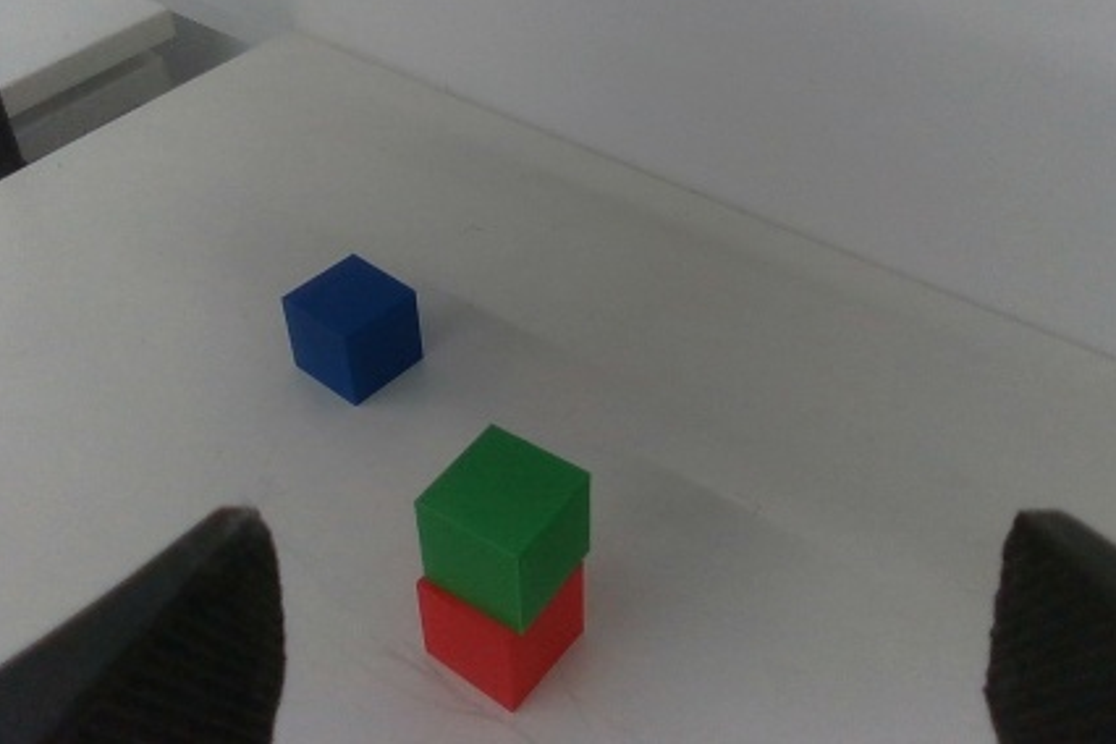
**For a two-finger grasp, how wide is the green cube at (504, 506)? In cm, please. Just the number.**
6.8

**Between the green cube at (504, 506) and the blue cube at (352, 310), how far is it? In cm, please. Just the number.**
19.6

**how far away is the red cube at (504, 661) from the camera in this shot
In cm, please. Just the number.**
48.1

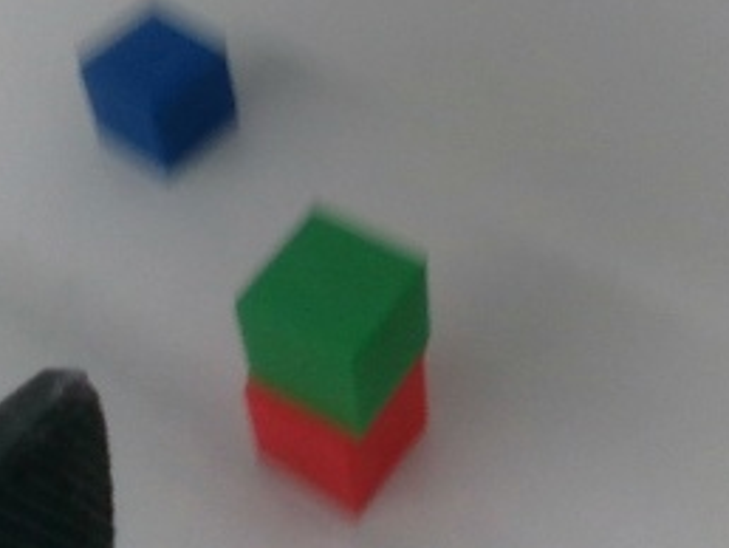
**Between the blue cube at (156, 72) and the green cube at (332, 309), how far is it? In cm, please. Just the number.**
20.4

**how far away is the blue cube at (156, 72) from the camera in this shot
In cm, please. Just the number.**
60.0

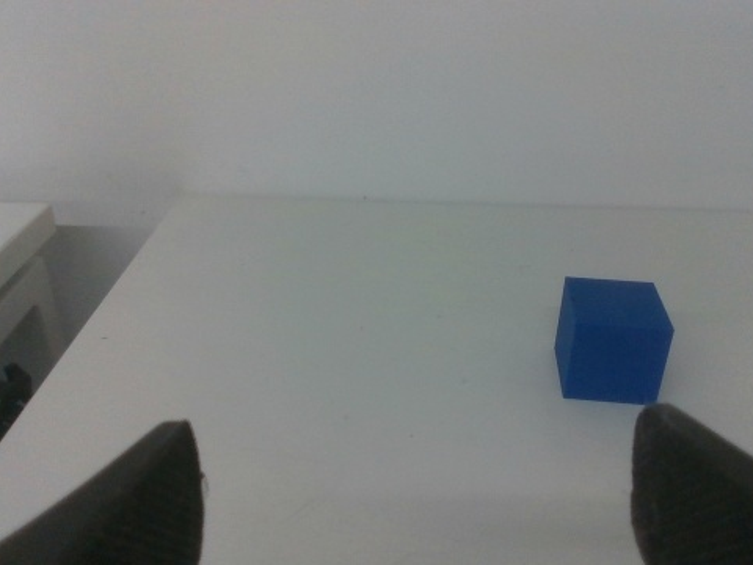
**how far away is the blue cube from the camera in this shot
In cm, please. Just the number.**
36.3

